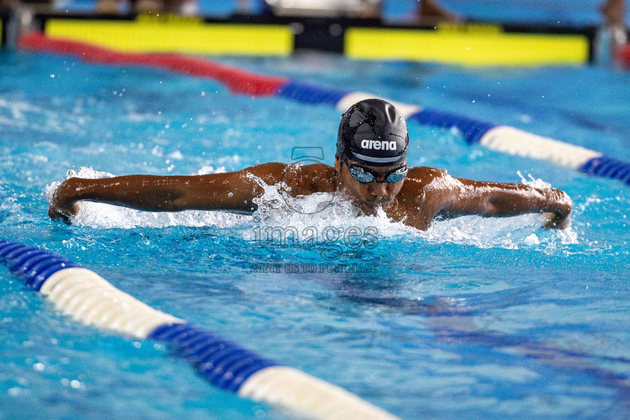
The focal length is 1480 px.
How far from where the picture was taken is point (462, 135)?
11633 millimetres

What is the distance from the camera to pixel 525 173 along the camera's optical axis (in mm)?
9852

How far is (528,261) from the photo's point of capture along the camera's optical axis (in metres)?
6.50

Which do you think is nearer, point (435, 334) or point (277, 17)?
point (435, 334)

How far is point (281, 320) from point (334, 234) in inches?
63.8

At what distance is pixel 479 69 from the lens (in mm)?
18906

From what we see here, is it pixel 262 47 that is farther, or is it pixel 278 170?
pixel 262 47

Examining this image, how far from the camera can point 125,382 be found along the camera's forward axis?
418cm

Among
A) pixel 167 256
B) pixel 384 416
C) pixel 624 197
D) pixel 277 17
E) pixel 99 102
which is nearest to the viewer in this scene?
pixel 384 416

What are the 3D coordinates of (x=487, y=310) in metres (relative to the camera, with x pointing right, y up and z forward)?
(0.62, -0.36, 5.34)

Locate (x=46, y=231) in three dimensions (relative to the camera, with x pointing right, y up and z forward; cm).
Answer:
(-119, -9, 658)

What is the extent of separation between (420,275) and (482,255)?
2.16 ft

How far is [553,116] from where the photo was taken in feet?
45.4

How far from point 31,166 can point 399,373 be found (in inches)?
201

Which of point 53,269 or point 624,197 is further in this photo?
point 624,197

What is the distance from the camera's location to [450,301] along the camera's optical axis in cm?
547

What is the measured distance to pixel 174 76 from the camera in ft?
51.7

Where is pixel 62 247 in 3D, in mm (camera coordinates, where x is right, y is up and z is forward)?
(-1056, -157, 6207)

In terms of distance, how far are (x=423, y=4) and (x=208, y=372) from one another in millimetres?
18494

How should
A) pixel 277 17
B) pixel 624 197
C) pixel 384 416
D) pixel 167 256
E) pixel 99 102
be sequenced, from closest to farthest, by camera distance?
1. pixel 384 416
2. pixel 167 256
3. pixel 624 197
4. pixel 99 102
5. pixel 277 17

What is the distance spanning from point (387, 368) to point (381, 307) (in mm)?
888

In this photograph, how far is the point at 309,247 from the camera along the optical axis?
21.5ft

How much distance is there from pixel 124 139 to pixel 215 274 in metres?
5.03
